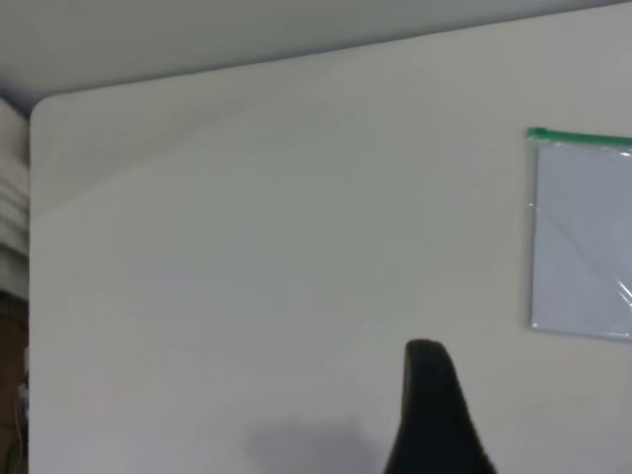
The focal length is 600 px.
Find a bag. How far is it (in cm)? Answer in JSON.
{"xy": [588, 237], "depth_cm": 66.0}
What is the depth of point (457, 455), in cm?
8.5
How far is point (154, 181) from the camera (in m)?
0.714
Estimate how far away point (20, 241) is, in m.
0.711
